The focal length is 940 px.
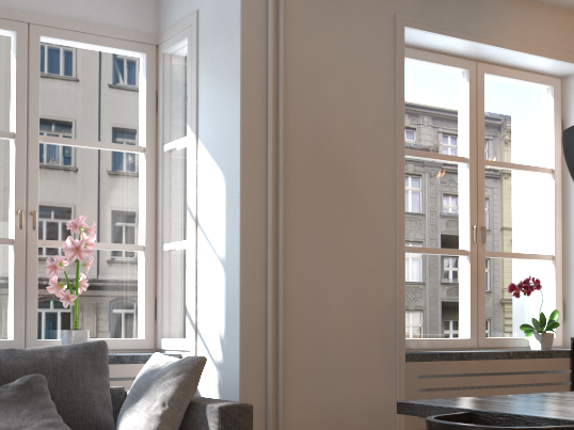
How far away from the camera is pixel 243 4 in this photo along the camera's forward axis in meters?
4.46

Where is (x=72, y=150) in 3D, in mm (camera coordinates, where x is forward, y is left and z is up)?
(54460, 12123, 3555)

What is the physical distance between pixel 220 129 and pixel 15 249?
1.19 m

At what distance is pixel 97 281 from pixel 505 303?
2532cm

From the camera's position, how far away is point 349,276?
4613 millimetres

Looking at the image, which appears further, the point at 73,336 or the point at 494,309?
the point at 494,309

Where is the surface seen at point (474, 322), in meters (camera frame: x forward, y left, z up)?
(5.30, -1.07, -0.61)

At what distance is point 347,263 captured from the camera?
461cm

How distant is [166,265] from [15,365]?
13.9m

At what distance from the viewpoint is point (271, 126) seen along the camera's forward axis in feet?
14.5

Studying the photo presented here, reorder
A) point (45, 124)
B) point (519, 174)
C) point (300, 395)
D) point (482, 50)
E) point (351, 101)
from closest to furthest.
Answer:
point (300, 395) → point (351, 101) → point (482, 50) → point (519, 174) → point (45, 124)

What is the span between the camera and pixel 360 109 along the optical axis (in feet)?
15.6

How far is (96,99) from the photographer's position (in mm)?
54982

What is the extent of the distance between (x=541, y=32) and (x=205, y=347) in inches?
105

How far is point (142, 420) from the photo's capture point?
369cm

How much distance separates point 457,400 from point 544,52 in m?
2.75

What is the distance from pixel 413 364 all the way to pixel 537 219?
18576mm

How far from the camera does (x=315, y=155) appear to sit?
458cm

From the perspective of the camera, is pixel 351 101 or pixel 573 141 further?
pixel 351 101

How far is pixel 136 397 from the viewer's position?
383 centimetres

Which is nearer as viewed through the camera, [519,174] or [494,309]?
[519,174]

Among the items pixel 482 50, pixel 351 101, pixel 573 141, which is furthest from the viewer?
pixel 482 50

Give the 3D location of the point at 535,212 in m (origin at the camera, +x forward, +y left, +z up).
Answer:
(22.57, -5.97, 0.05)
